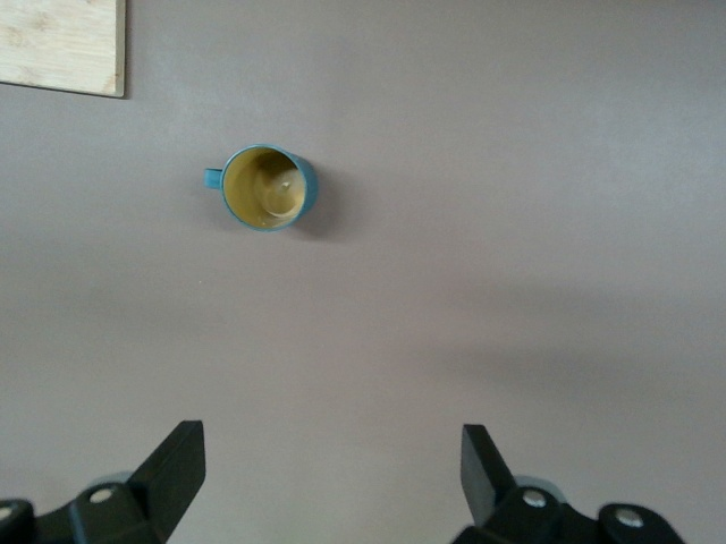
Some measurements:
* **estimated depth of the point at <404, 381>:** 549 millimetres
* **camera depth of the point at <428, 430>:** 562 millimetres
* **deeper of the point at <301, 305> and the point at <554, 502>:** the point at <301, 305>
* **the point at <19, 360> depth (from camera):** 569 millimetres
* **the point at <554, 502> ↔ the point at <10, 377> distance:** 702 millimetres
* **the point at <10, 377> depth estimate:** 574 millimetres
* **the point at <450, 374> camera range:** 544 millimetres
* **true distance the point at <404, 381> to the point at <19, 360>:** 501 millimetres
